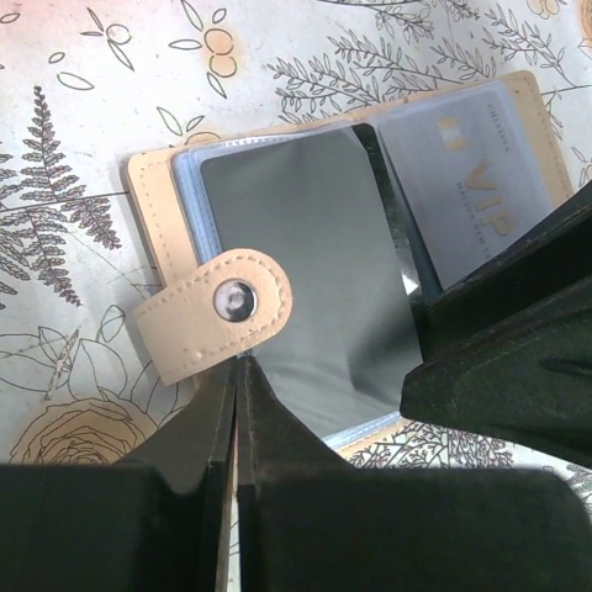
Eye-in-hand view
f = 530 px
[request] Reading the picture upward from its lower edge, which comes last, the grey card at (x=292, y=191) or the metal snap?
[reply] The grey card.
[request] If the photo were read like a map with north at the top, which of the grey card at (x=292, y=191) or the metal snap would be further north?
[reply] The grey card.
